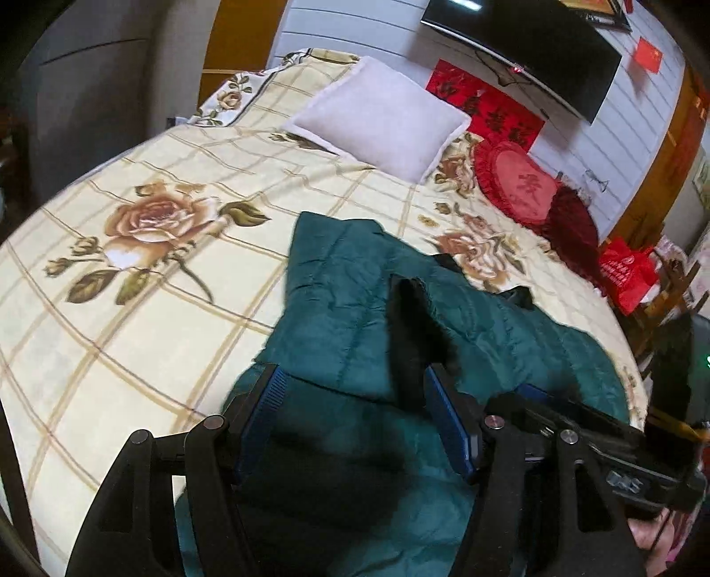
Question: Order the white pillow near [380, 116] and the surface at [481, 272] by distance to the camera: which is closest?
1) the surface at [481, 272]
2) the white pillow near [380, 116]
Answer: 1

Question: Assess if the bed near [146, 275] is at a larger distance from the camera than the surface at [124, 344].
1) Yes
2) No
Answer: 1

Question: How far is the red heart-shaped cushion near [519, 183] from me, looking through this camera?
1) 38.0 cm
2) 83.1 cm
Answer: 2

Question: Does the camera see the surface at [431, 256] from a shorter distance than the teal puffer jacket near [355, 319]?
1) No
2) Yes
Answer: 1

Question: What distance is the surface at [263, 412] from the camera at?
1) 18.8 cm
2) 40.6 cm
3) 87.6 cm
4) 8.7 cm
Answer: 4

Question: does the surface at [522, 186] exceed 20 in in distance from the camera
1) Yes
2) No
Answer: 1

